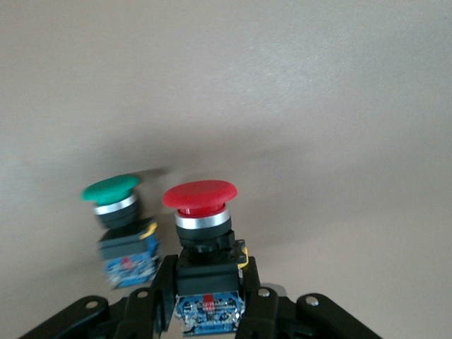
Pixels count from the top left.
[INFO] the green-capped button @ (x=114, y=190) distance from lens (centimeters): 18.8
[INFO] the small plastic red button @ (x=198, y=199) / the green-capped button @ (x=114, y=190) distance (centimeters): 8.3
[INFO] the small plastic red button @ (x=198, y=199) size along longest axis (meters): 0.037
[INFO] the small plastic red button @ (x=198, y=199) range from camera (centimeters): 13.5
